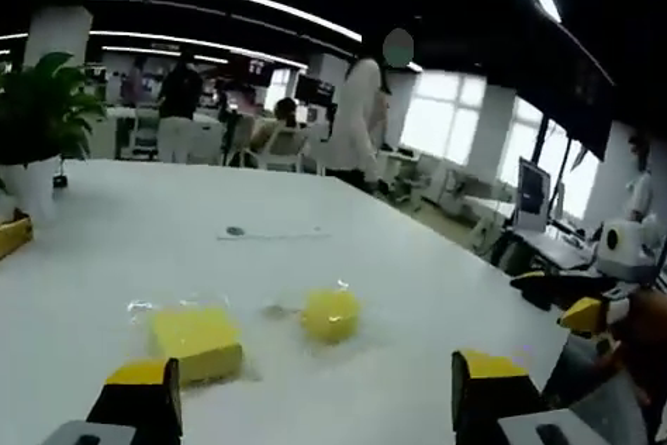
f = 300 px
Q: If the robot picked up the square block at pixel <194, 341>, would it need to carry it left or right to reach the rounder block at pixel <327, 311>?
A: Right
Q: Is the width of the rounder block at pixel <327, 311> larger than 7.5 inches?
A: No
